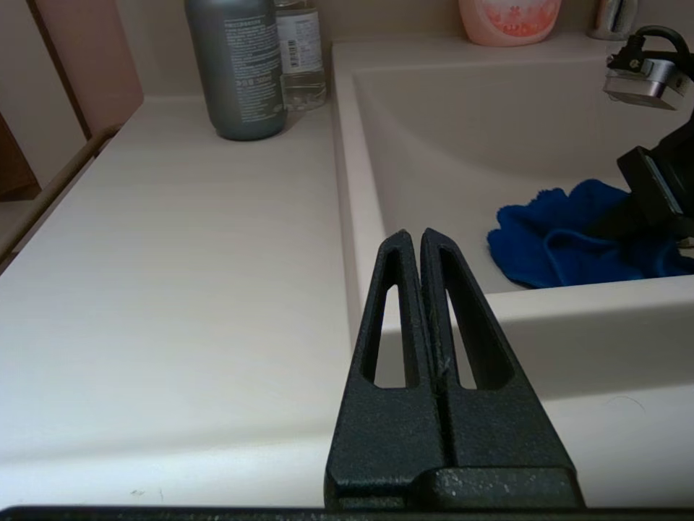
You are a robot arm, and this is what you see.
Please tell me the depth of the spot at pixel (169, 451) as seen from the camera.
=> 20.5 centimetres.
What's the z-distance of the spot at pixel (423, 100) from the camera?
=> 44.5 centimetres.
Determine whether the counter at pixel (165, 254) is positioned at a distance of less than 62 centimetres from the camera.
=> Yes.
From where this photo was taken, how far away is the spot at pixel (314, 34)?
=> 47.6 centimetres.
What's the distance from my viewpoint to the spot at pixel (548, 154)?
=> 47.1 centimetres.
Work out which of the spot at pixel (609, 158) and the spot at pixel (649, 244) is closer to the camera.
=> The spot at pixel (649, 244).
